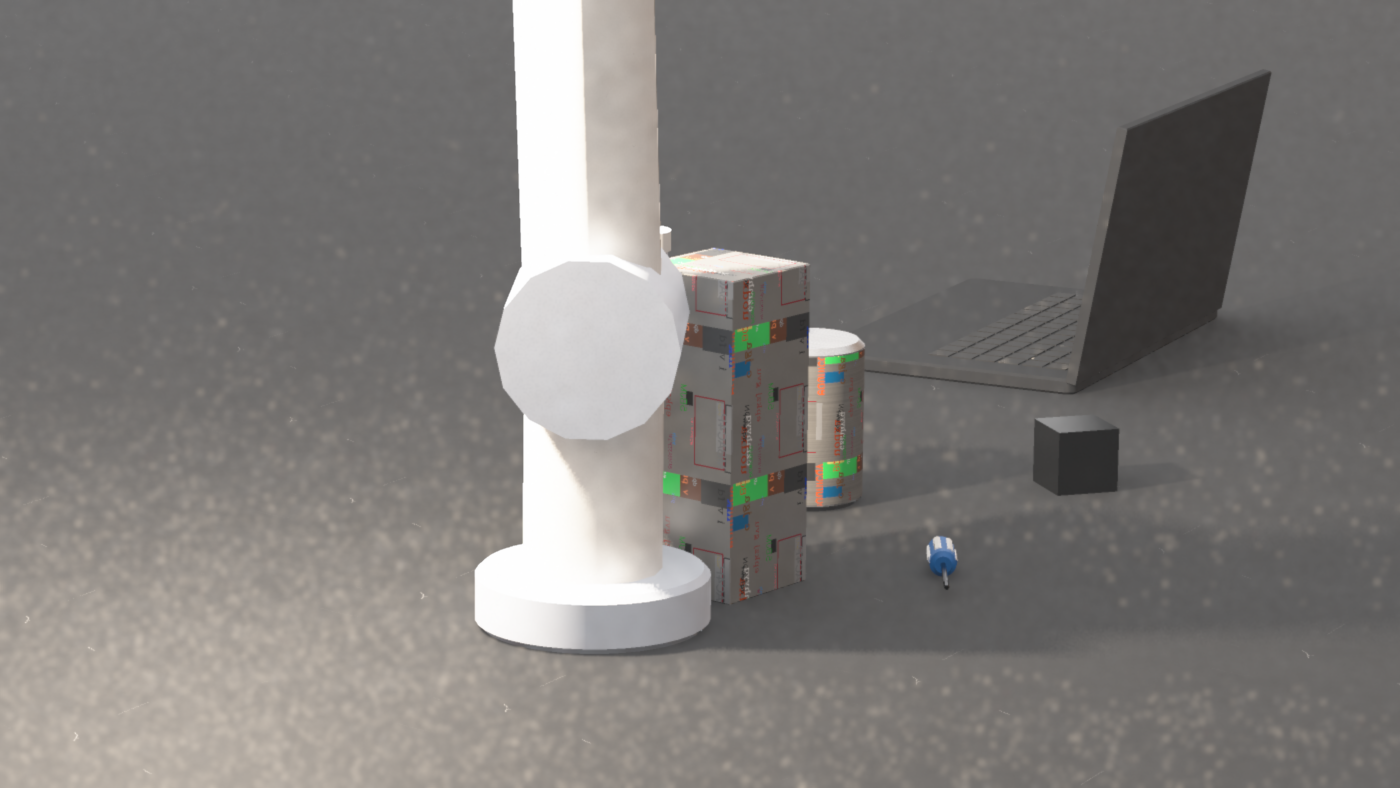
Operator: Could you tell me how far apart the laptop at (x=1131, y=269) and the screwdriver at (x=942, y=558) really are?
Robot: 0.60 m.
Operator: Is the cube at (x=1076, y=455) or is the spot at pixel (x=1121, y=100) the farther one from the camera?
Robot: The spot at pixel (x=1121, y=100).
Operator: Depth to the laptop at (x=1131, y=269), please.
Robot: 3.30 m.
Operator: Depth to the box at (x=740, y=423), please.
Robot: 2.67 m.
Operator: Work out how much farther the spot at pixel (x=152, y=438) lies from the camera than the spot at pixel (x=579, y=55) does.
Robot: 0.57 m.
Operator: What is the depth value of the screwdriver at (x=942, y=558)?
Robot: 2.75 m.
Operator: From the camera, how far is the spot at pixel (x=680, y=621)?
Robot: 2.60 m.
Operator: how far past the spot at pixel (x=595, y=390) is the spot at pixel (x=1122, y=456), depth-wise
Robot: 0.52 m.
